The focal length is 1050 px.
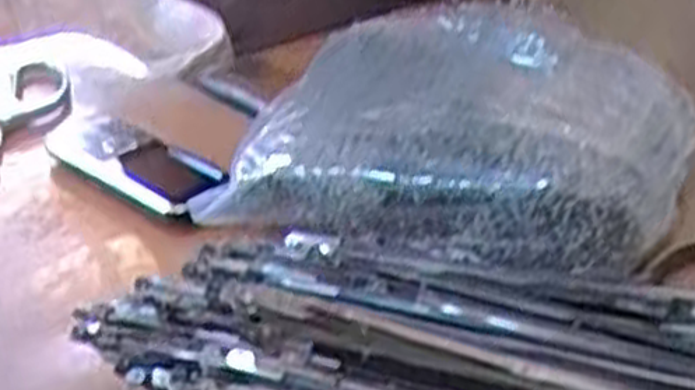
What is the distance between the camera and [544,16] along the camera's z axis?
27.27 inches

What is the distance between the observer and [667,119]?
0.618m

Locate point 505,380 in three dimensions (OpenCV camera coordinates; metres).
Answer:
(0.051, 0.060, 0.346)

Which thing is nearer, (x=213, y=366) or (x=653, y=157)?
(x=213, y=366)

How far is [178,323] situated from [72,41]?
0.507 m

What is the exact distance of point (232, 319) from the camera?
356mm

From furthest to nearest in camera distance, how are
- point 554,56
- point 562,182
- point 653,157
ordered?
1. point 554,56
2. point 653,157
3. point 562,182

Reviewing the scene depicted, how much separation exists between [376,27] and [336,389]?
370 mm

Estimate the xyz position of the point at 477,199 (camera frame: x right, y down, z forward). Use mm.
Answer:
(66, 2, 538)

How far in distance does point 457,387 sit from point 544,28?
1.260 ft

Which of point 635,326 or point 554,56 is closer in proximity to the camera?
point 635,326

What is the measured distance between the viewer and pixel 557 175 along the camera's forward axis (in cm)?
51.9

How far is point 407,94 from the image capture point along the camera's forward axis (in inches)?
23.16

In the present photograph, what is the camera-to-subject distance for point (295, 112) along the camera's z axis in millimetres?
583

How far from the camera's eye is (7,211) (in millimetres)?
578

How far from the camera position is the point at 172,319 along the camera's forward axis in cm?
37.2

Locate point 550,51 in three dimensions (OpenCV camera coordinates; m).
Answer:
(0.123, -0.087, 0.647)

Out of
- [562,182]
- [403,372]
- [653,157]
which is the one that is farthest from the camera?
[653,157]

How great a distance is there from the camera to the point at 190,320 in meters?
0.370

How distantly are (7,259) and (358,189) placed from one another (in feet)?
0.601

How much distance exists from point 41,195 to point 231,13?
0.520 metres

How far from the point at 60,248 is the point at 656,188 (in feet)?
1.026

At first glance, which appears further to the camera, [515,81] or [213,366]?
[515,81]
